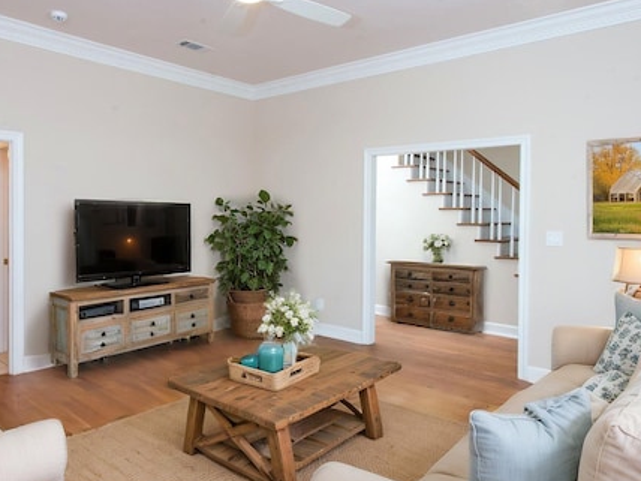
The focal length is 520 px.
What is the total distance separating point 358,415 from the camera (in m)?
3.29

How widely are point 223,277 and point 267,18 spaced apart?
9.70 feet

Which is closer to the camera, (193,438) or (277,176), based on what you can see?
(193,438)

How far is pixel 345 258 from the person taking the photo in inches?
219

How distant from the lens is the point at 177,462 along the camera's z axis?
2.87 metres

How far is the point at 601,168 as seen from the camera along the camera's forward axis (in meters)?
3.92

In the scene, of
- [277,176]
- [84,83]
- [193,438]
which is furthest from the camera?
[277,176]

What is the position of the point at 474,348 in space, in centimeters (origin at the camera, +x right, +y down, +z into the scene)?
(157, 110, 543)

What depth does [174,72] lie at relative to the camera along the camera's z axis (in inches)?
210

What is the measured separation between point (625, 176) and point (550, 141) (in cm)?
60

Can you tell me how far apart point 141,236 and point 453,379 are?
10.2ft

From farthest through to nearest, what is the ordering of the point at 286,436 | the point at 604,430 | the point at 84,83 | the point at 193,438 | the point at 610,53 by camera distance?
the point at 84,83 > the point at 610,53 > the point at 193,438 > the point at 286,436 > the point at 604,430

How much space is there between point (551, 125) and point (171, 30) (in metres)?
3.22

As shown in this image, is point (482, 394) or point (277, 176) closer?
point (482, 394)

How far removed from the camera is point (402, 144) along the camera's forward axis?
503cm

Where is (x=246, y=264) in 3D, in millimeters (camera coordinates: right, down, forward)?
(-830, 262, 5771)

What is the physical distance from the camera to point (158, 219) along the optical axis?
511 cm

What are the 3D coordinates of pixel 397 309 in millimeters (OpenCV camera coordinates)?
(968, 862, 6616)

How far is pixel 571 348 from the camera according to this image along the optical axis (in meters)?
3.19

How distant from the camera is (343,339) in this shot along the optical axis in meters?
5.60

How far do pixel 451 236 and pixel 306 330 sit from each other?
4079 mm

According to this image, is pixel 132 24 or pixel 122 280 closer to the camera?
pixel 132 24

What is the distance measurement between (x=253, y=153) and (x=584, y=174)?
372cm
